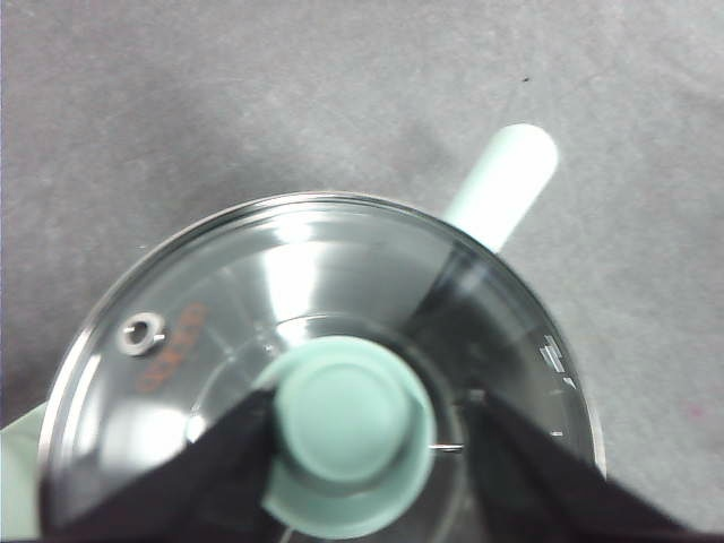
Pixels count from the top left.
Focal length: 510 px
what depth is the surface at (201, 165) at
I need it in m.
0.340m.

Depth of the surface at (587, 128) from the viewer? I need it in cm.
38.8cm.

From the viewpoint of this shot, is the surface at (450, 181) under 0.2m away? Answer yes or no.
No.

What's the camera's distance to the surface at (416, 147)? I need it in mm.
365mm.

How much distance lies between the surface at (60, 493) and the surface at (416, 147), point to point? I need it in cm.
29.5cm.

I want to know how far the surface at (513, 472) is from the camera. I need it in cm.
8.7cm.

